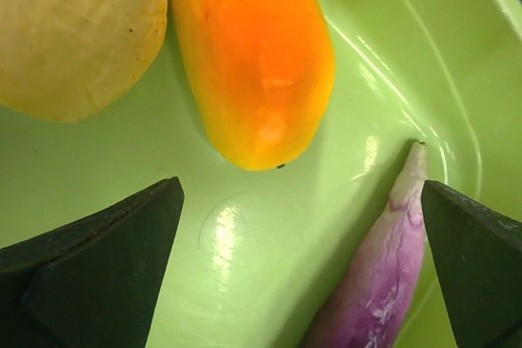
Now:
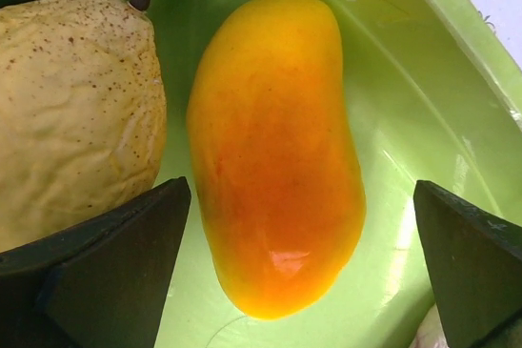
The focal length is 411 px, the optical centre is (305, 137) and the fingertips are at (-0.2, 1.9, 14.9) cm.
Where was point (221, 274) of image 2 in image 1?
[213, 127]
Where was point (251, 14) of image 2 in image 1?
out of view
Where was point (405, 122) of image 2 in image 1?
[360, 4]
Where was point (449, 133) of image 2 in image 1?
out of view
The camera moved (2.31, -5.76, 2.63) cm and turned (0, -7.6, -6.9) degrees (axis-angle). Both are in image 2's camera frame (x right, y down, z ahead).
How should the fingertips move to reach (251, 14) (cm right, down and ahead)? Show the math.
In image 1: out of view, so can't triangulate
Estimated depth ≈ 13.1 cm
Right of the camera = (x − centre x) × depth / focal length = (251 − 305) × 13.1 / 411 = -1.7 cm
Down from the camera = (y − centre y) × depth / focal length = (14 − 137) × 13.1 / 411 = -3.9 cm
Offset = (right, down, depth) − fingertips = (-1.7, -3.9, 13.1) − (-0.2, 1.9, 14.9) = (-1.5, -5.8, -1.8) cm
Between the fingers? no
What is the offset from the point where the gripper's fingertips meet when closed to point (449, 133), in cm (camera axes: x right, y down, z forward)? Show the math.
In image 1: out of view, so can't triangulate
Estimated depth ≈ 15.4 cm
Right of the camera = (x − centre x) × depth / focal length = (449 − 305) × 15.4 / 411 = 5.4 cm
Down from the camera = (y − centre y) × depth / focal length = (133 − 137) × 15.4 / 411 = -0.1 cm
Offset = (right, down, depth) − fingertips = (5.4, -0.1, 15.4) − (-0.2, 1.9, 14.9) = (5.6, -2.0, 0.5) cm
Between the fingers? no
